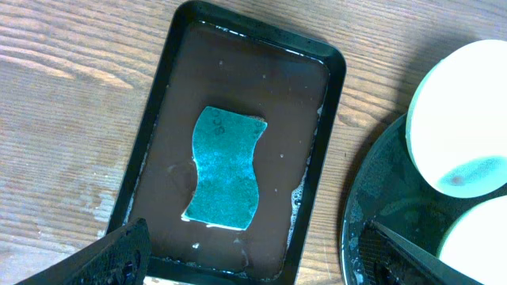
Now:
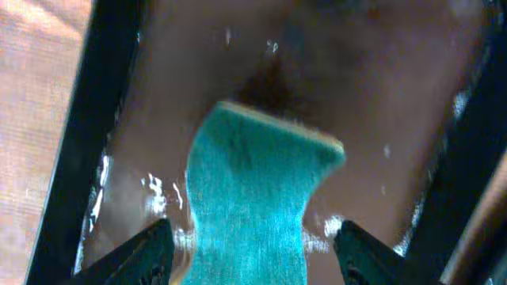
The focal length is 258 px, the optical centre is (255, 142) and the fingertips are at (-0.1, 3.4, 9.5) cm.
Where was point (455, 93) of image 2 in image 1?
[317, 108]
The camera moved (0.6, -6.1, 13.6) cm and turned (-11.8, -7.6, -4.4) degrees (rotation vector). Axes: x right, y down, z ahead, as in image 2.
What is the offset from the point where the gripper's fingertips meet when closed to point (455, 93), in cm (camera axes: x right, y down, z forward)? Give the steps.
Match in image 1: (317, 108)
Lens distortion: small
With the camera's turn undone = (317, 108) rotated by (11.8, 7.6, 4.4) degrees = (364, 56)
Parallax in x = 364 - 455 = -91 px
Pixels from centre = 364 - 255 = 109 px
Depth = (focal length × move right - pixels from centre × move ahead) / parallax = (258 × 0.6 - 109 × 13.6) / (-91) = (154.8 - 1482.4) / (-91) = -1327.6 / (-91) = 14.6 cm
Right of the camera ≈ 11.5 cm
Down from the camera ≈ -2.8 cm
From the fingertips = (right, down, depth) - fingertips = (11.5, -2.8, 14.6) - (-0.1, 3.4, 9.5) = (11.6, -6.2, 5.1) cm
Would the fingertips close on that exact spot? no
